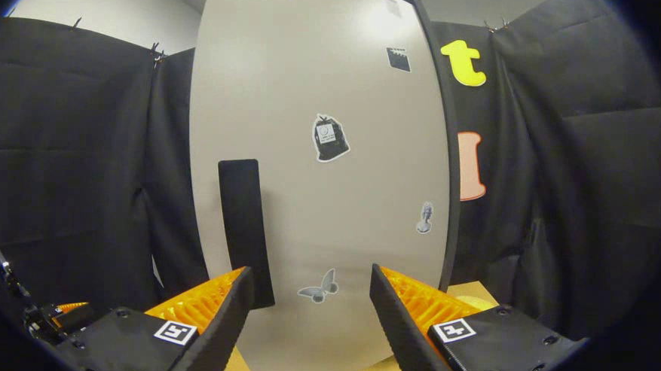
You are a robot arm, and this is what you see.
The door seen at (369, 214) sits 28.7 cm from the camera.
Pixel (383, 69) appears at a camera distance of 28.2 cm.
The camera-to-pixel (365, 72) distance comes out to 27.1 cm.
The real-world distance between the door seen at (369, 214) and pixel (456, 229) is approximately 17.4 cm.
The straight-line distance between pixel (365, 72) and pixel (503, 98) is 89.5 cm.
